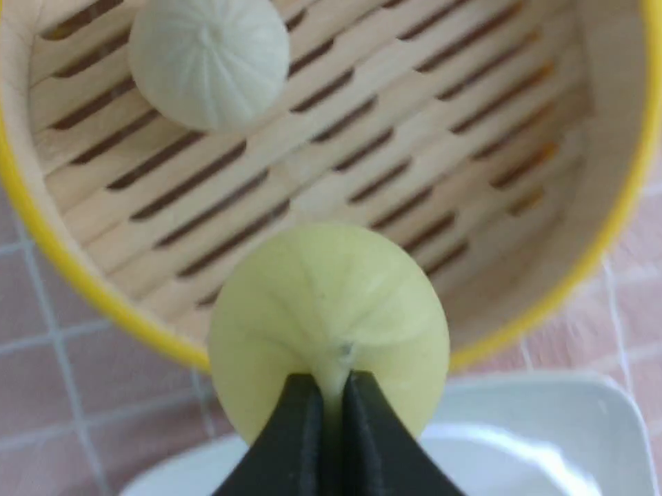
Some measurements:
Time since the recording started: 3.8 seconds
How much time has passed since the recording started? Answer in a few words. 3.8 seconds
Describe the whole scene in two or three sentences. A dark gripper is at a round, pale yellow bun-like object at the edge of a round, yellow-rimmed basket with a slatted base. Another, whiter bun-like object sits inside the basket. A white dish is at the bottom, and the surface below is pinkish-brown with a grid of pale lines.
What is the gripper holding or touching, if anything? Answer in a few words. A pale yellow, bun-like object
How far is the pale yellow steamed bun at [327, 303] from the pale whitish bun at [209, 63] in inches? About 4.6 in
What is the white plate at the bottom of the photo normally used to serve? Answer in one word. Food
